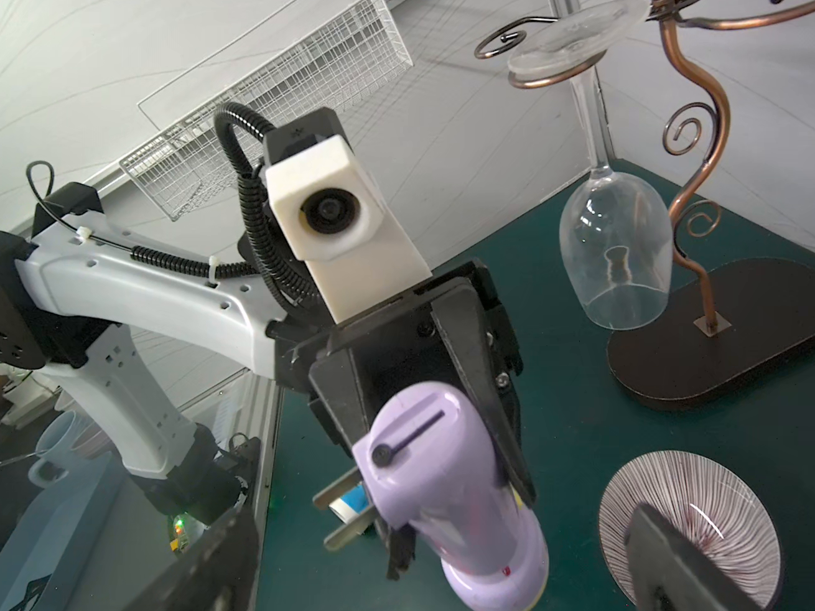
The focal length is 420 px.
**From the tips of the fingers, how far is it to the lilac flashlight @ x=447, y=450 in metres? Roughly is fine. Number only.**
0.03

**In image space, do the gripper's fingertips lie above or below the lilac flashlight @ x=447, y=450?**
below

